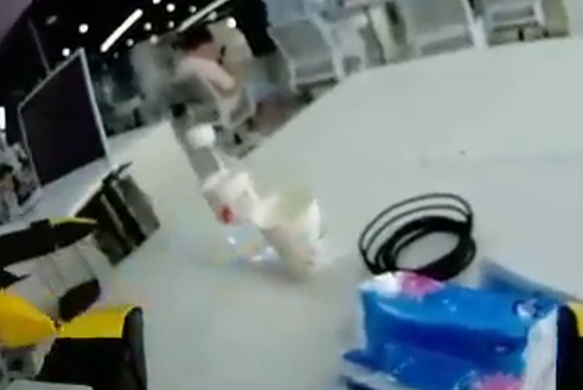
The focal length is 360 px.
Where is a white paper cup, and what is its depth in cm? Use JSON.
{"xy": [285, 228], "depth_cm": 33.0}
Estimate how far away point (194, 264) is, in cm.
46.1
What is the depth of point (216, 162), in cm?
38.4
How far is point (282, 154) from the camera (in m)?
0.726
